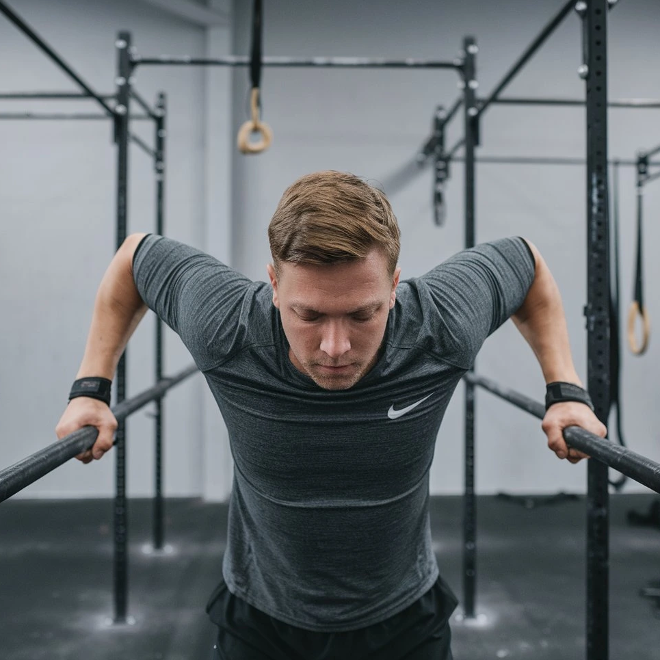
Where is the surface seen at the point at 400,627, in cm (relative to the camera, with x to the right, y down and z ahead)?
(13, 55, 117)

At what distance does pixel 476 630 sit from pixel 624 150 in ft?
10.6

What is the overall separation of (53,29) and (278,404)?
386 cm

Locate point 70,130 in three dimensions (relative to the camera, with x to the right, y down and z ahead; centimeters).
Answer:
(-159, -122, 396)

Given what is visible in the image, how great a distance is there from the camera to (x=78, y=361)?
4043mm

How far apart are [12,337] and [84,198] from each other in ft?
3.16

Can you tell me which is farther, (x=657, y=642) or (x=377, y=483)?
(x=657, y=642)

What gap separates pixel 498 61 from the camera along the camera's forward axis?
4222 millimetres

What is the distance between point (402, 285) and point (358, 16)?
3.57 metres

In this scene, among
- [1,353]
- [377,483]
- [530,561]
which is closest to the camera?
[377,483]

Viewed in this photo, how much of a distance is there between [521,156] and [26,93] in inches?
116

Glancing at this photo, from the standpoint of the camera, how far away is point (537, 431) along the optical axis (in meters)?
4.22

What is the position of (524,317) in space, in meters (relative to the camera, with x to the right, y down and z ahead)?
(0.41, -0.03, 1.35)

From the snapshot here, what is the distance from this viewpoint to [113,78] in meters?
4.09

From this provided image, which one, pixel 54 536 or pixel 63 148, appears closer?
pixel 54 536

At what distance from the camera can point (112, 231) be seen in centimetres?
400

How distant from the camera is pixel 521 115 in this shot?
13.8ft

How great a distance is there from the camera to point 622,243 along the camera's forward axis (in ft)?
13.6

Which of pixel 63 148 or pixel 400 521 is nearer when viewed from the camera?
pixel 400 521

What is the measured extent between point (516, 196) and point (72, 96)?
9.10ft

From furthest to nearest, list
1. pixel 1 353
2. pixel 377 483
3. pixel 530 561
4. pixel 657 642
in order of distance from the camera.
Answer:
pixel 1 353, pixel 530 561, pixel 657 642, pixel 377 483

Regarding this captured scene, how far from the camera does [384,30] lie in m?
4.20

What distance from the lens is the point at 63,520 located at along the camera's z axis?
355 cm
